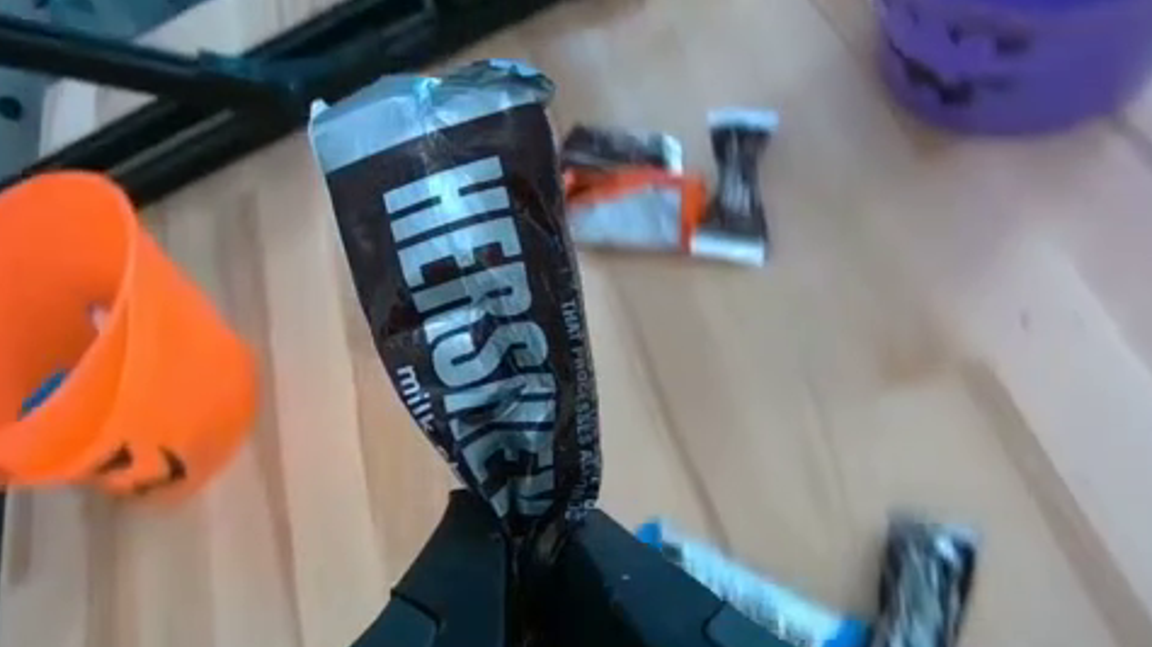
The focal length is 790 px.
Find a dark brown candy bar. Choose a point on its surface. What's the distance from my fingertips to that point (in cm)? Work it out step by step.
Where the fingertips would meet: at (559, 547), depth: about 10.9 cm
Dark brown candy bar: at (435, 149), depth: about 8.9 cm
Ahead = object depth - fingertip depth = 8.9 - 10.9 = -2.0 cm
Right of the fingertips: about -1.6 cm
Down from the fingertips: about -4.8 cm
Total distance = sqrt(ahead^2 + right^2 + down^2) = sqrt((-2.0)^2 + (-1.6)^2 + (-4.8)^2) = 5.4 cm
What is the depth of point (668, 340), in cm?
35.2
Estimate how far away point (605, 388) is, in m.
0.353
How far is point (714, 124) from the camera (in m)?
0.364
